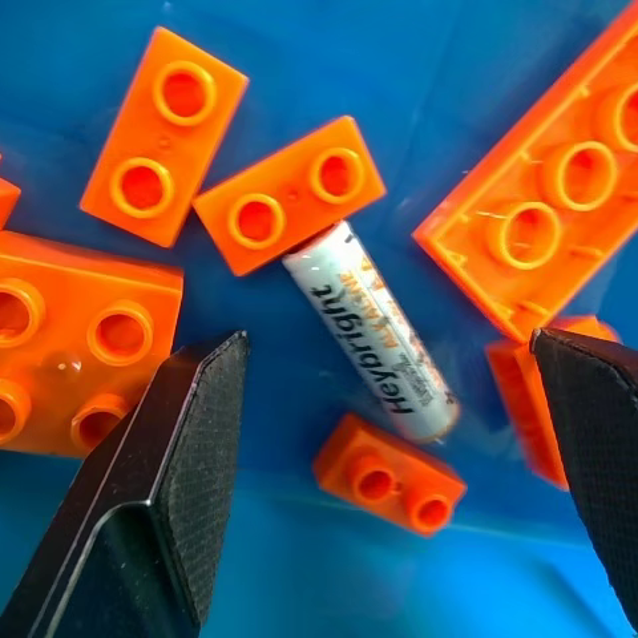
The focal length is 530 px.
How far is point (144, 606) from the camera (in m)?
0.061
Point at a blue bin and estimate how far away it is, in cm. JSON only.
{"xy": [435, 76], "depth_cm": 10.0}
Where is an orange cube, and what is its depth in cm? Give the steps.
Position in the image: (184, 93)
Edges: (124, 229), (203, 52)
Apparent size = √((203 - 124)² + (229 - 52)²) = 194 px
Real size ≈ 3.1 cm
Distance = focal length × real size / apparent size = 530 × 3.1 / 194 = 8.5 cm
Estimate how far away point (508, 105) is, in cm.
10.4
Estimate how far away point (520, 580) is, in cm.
12.0
